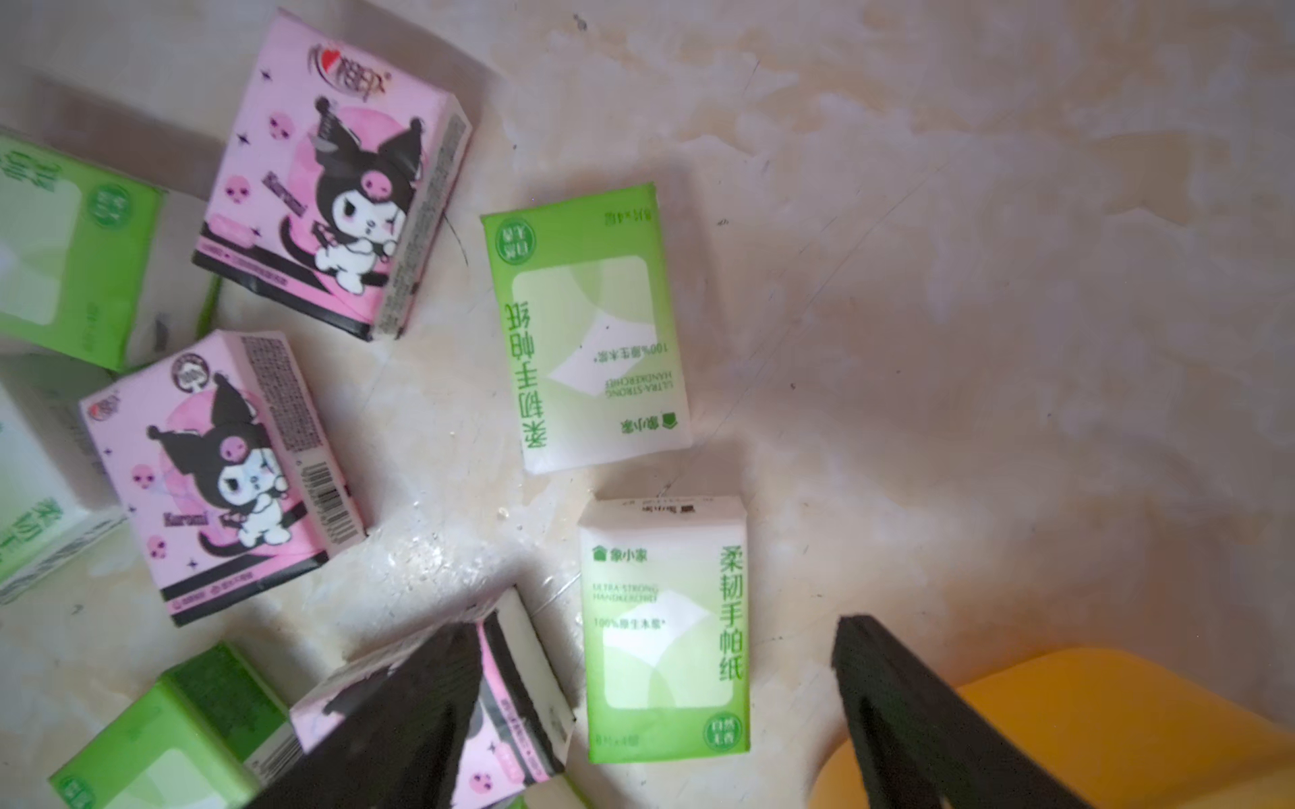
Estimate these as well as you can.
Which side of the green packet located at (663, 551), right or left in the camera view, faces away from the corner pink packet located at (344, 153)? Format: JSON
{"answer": "right"}

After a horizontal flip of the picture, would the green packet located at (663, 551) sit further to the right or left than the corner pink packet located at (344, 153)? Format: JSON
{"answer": "left"}

